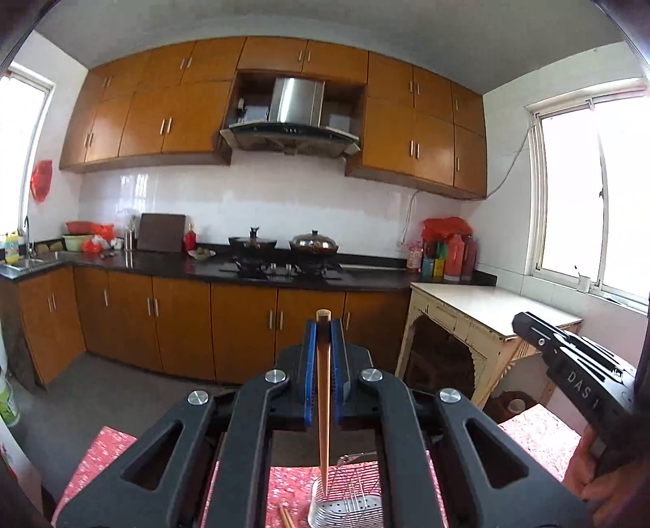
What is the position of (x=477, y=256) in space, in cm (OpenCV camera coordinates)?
(127.6, -5.9, 181.3)

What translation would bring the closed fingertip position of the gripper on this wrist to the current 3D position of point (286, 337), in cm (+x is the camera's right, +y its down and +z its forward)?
(-21.8, 38.7, 125.2)

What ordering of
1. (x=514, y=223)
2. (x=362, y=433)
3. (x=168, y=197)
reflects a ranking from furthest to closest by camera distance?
1. (x=168, y=197)
2. (x=514, y=223)
3. (x=362, y=433)

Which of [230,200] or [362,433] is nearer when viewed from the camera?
[362,433]

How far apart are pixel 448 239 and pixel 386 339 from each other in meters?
0.915

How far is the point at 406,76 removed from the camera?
56.00 inches

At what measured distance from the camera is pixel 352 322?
1433mm

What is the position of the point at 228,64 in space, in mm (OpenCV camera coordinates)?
(-658, -1362, 1215)

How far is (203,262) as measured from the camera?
149.6 cm

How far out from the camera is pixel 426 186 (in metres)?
1.753

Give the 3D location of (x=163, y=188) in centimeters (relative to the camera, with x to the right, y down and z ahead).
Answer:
(-127.5, -60.1, 162.8)

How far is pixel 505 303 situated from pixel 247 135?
175.7cm

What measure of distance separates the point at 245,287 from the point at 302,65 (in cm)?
149.7

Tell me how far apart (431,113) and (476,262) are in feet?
4.079

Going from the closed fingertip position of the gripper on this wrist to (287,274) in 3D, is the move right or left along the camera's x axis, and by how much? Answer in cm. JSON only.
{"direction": "left", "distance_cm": 21.1}

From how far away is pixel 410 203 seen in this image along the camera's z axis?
1.974 metres

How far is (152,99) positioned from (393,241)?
86.42 inches

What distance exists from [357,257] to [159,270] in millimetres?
1416

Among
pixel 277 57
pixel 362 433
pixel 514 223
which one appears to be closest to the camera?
pixel 362 433

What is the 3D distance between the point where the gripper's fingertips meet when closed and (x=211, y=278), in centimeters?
128.2

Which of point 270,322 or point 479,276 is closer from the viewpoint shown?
point 270,322

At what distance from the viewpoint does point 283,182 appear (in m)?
1.784

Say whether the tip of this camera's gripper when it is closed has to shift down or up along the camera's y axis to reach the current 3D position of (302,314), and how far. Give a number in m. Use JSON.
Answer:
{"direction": "down", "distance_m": 0.249}

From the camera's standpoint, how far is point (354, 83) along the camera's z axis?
139.7 cm

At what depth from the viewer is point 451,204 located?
204.6cm

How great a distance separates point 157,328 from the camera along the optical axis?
124.1 centimetres

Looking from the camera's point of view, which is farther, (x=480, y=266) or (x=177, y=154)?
(x=480, y=266)
